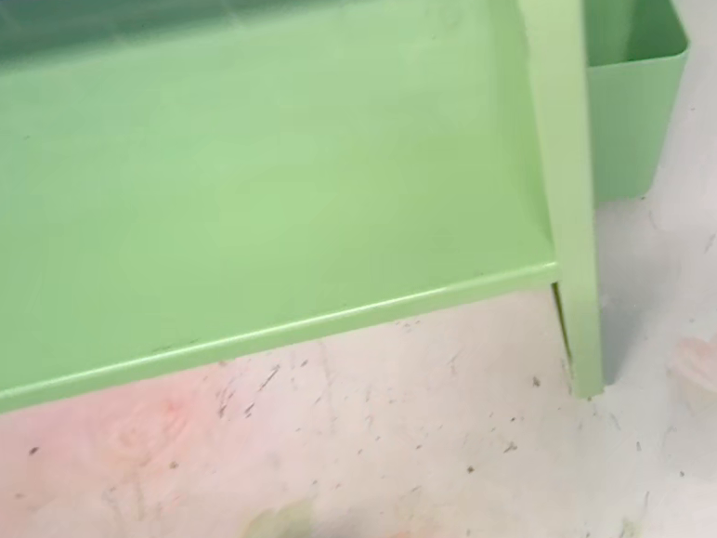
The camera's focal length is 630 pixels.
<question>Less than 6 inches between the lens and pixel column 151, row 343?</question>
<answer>no</answer>
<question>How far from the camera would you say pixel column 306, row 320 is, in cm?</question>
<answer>21.1 centimeters</answer>
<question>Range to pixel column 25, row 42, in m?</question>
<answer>0.328 meters</answer>
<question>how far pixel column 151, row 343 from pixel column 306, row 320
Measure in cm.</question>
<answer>4.8 centimeters</answer>
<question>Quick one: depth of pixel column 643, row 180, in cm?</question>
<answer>31.0 centimeters</answer>
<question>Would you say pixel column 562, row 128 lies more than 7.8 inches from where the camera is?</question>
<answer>no</answer>
